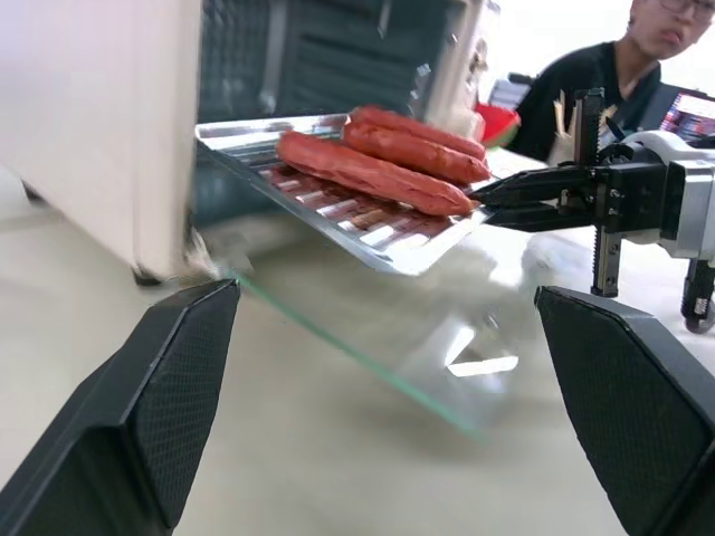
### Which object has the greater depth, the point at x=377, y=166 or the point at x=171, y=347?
the point at x=377, y=166

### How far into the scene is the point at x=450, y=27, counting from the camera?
0.373 metres

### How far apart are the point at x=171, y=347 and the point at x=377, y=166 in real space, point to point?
0.184 metres

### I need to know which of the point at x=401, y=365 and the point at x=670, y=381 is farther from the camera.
the point at x=401, y=365

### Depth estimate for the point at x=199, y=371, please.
0.076 metres

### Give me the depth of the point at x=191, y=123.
0.180 metres

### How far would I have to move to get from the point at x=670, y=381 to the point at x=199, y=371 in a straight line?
0.073 metres

